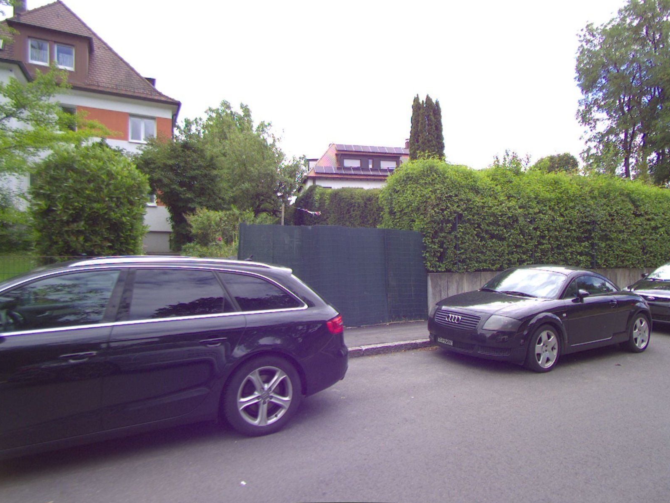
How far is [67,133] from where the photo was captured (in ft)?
35.3

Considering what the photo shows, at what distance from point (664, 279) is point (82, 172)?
35.9 ft

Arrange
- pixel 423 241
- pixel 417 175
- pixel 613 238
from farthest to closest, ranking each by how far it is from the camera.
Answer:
1. pixel 613 238
2. pixel 417 175
3. pixel 423 241

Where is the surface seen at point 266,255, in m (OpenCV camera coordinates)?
(-1.17, 0.06, 7.05)

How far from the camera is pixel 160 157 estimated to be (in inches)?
565

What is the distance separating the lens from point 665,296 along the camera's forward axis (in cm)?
754

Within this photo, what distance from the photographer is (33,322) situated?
13.1 feet

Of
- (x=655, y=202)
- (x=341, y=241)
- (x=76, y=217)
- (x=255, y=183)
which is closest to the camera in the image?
(x=76, y=217)

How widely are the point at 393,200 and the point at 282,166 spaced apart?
11137mm

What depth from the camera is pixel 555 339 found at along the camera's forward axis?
5.43 m

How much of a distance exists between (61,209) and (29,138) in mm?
6833

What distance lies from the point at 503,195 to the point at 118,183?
28.0 ft

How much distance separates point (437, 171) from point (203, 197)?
36.7 feet

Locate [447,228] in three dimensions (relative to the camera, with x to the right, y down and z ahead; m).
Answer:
(2.61, -0.52, 9.51)

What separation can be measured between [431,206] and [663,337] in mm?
4832

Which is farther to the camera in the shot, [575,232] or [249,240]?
[575,232]

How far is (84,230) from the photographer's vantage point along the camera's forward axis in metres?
6.55

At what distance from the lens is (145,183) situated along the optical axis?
7507 millimetres

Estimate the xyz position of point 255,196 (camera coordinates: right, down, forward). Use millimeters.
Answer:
(-4090, -2746, 21563)

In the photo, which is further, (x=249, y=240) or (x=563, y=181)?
(x=563, y=181)

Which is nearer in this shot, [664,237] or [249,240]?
[249,240]

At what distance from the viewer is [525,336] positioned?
5.22 m

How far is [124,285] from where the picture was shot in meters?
3.19
